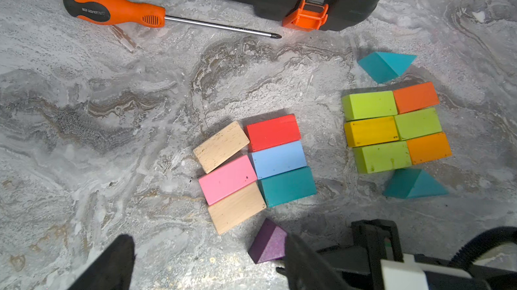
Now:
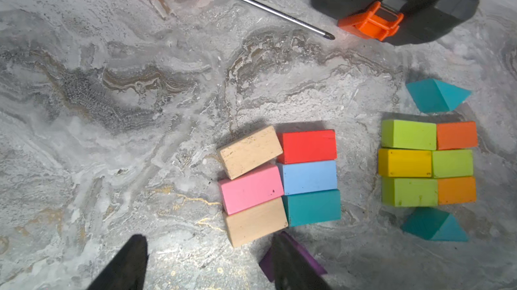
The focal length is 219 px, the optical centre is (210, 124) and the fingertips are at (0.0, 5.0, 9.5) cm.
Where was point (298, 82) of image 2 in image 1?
[256, 80]
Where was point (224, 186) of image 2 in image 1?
[201, 180]
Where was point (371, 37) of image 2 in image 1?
[312, 29]
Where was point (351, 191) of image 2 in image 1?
[325, 167]
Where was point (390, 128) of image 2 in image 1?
[348, 103]
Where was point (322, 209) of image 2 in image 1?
[296, 186]
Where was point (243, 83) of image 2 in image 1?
[206, 90]
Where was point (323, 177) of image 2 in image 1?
[292, 157]
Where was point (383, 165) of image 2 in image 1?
[349, 137]
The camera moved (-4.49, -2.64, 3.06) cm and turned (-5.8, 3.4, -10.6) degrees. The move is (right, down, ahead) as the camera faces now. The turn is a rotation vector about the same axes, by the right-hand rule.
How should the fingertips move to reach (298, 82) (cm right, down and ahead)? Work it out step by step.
Same point in image 1: (256, 80)
Lens distortion: small
Corrected for the turn = (256, 80) rotated by (5.8, -3.4, 10.6) degrees = (253, 65)
Disparity in x = 253 - 298 = -45 px
Pixels from centre = 253 - 210 = 43 px
Depth = (focal length * move right - pixels from centre * move ahead) / disparity = (219 * (-4.49) - 43 * 3.06) / (-45) = (-983.31 - 131.58) / (-45) = -1114.89 / (-45) = 24.8 cm
Right of the camera ≈ 10.0 cm
Down from the camera ≈ -4.4 cm
From the fingertips = (right, down, depth) - fingertips = (10.0, -4.4, 24.8) - (0.0, 5.0, 9.5) = (10.0, -9.4, 15.3) cm
Between the fingers? no
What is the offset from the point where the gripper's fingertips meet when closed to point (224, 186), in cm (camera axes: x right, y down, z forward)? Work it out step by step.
Same point in image 1: (201, 180)
Lens distortion: small
Corrected for the turn = (201, 180) rotated by (5.8, -3.4, 10.6) degrees = (180, 154)
Disparity in x = 180 - 224 = -44 px
Pixels from centre = 180 - 210 = -30 px
Depth = (focal length * move right - pixels from centre * move ahead) / disparity = (219 * (-4.49) - (-30) * 3.06) / (-44) = (-983.31 - (-91.8)) / (-44) = -891.51 / (-44) = 20.3 cm
Right of the camera ≈ 1.3 cm
Down from the camera ≈ 5.3 cm
From the fingertips = (right, down, depth) - fingertips = (1.3, 5.3, 20.3) - (0.0, 5.0, 9.5) = (1.3, 0.3, 10.8) cm
Between the fingers? no
